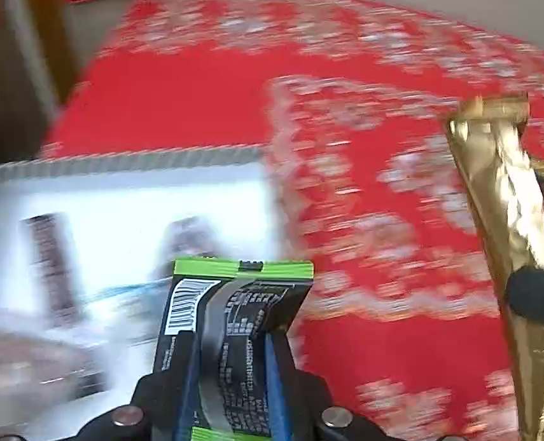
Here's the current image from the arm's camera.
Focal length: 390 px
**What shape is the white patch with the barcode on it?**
Roughly rectangular

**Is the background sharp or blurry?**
Blurry

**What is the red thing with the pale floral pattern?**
A patterned tablecloth

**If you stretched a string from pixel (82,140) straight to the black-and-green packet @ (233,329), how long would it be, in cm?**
Best guess: 29.2 centimeters.

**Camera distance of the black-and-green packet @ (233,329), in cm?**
I'd estimate 12.2 centimeters.

